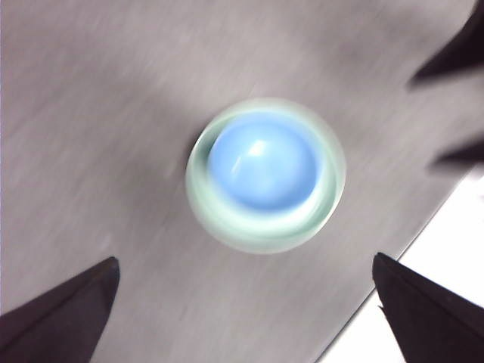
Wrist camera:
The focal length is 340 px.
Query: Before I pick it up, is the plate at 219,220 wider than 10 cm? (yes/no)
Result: yes
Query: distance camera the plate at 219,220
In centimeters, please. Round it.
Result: 45 cm
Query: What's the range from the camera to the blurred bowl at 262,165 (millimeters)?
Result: 473 mm
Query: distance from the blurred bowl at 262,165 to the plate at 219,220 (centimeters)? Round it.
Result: 10 cm
